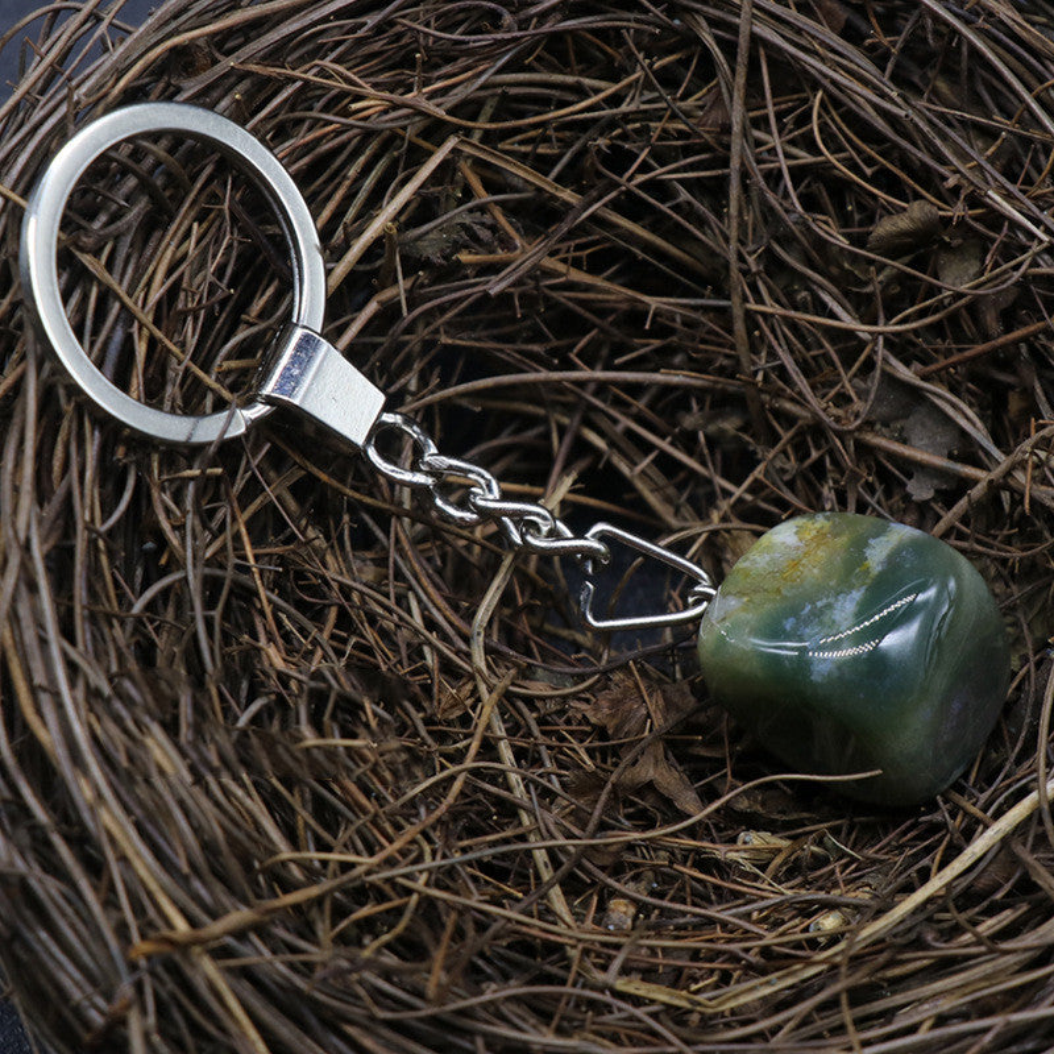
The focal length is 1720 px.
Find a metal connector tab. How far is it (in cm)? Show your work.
Location: (320, 385)
Edges: (272, 347), (373, 424)
Span in pixels = sqrt((373 - 272)^2 + (424 - 347)^2) = 127 px
True span ≈ 1.1 cm
Depth = focal length * true span / span in pixels = 1720 * 1.1 / 127 = 14.9 cm
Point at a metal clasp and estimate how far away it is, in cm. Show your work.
Location: (659, 556)
Edges: (582, 567), (710, 600)
Span in pixels = sqrt((710 - 582)^2 + (600 - 567)^2) = 132 px
True span ≈ 1.2 cm
Depth = focal length * true span / span in pixels = 1720 * 1.2 / 132 = 15.6 cm
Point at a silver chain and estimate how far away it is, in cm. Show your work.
Location: (523, 521)
Edges: (368, 439), (702, 613)
Span in pixels = sqrt((702 - 368)^2 + (613 - 439)^2) = 377 px
True span ≈ 3.4 cm
Depth = focal length * true span / span in pixels = 1720 * 3.4 / 377 = 15.5 cm
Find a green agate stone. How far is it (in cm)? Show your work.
Location: (858, 652)
Edges: (726, 579), (990, 729)
Span in pixels = sqrt((990 - 726)^2 + (729 - 579)^2) = 304 px
True span ≈ 2.6 cm
Depth = focal length * true span / span in pixels = 1720 * 2.6 / 304 = 14.7 cm
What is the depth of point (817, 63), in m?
0.160
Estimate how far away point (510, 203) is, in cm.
16.4
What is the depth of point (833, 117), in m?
0.162
